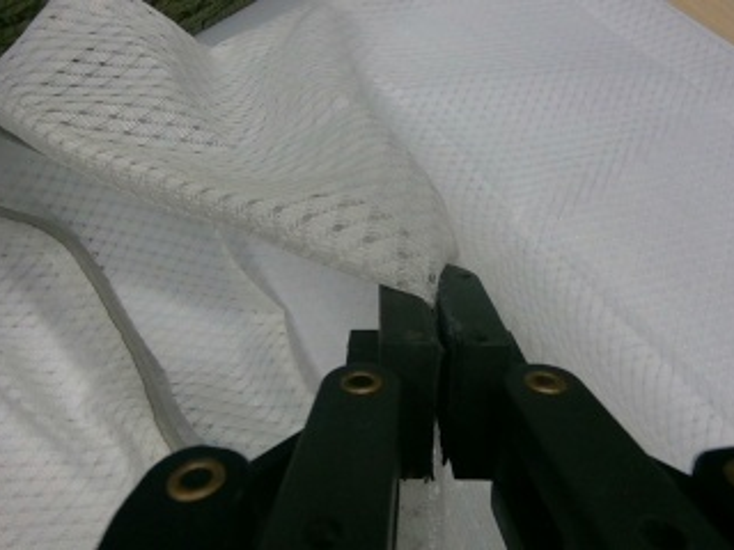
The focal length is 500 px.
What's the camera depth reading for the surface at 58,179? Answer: 20.9 centimeters
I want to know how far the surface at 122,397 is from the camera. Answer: 20.4 centimeters
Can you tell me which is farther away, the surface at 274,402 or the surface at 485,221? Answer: the surface at 485,221
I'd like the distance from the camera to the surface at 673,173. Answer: 24.8 centimeters
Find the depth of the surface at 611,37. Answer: 28.3 centimeters
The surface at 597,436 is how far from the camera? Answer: 6.1 centimeters
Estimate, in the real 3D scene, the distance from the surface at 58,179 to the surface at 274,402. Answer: 12.9 centimeters
